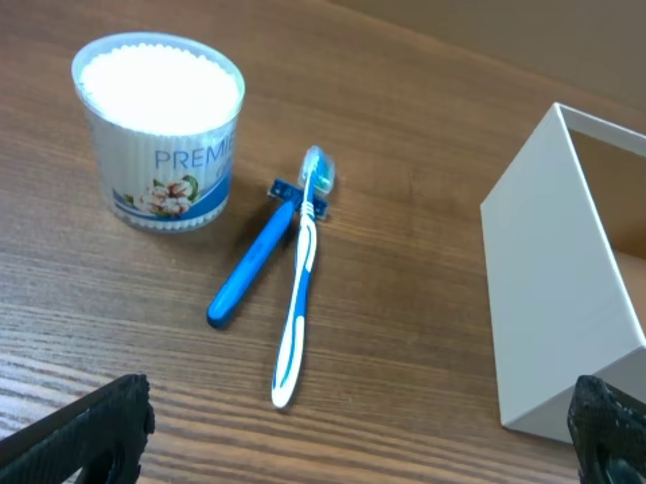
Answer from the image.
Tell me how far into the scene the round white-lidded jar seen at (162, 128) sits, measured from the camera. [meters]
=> Approximately 0.215 meters
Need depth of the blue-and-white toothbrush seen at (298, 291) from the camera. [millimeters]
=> Approximately 250 millimeters
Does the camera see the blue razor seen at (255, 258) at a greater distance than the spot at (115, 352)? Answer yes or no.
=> Yes
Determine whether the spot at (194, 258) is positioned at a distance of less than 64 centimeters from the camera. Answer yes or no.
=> Yes
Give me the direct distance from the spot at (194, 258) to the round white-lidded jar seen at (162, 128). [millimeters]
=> Approximately 79 millimeters
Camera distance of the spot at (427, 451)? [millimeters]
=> Approximately 220 millimeters
